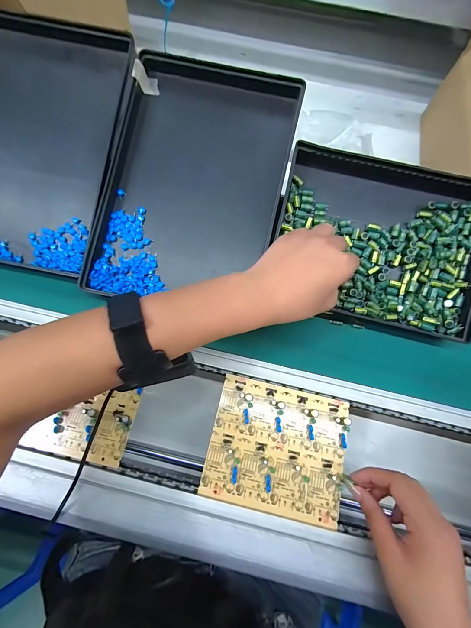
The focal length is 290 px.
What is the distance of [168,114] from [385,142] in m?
0.460

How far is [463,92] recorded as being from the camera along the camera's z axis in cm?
47.3

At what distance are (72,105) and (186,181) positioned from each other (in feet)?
0.570

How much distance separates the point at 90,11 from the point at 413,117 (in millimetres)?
634

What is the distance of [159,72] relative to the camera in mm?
344

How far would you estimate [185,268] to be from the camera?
13.11 inches

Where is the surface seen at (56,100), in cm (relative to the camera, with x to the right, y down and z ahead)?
(-21.4, -25.5, 34.3)

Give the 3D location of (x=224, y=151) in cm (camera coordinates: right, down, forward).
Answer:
(-1.3, -19.0, 33.6)

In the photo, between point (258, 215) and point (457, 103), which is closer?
point (258, 215)

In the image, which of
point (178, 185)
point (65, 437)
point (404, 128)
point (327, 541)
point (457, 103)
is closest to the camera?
point (327, 541)

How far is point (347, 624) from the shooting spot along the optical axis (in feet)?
2.365

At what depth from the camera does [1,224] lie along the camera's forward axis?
13.52 inches

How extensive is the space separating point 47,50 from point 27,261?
0.250 m

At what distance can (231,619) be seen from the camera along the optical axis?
288 millimetres

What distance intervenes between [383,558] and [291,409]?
138mm

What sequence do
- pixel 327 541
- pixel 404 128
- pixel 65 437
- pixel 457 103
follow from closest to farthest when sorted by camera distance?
pixel 327 541, pixel 65 437, pixel 457 103, pixel 404 128

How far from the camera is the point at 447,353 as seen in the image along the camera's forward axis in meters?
0.334

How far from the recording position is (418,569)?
0.713ft

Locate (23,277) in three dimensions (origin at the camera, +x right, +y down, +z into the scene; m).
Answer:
(-0.269, -0.046, 0.364)

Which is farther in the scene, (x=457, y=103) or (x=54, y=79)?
(x=457, y=103)

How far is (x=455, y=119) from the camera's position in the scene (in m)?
0.470

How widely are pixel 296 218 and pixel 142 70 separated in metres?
0.249

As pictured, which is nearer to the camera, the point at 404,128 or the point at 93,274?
the point at 93,274
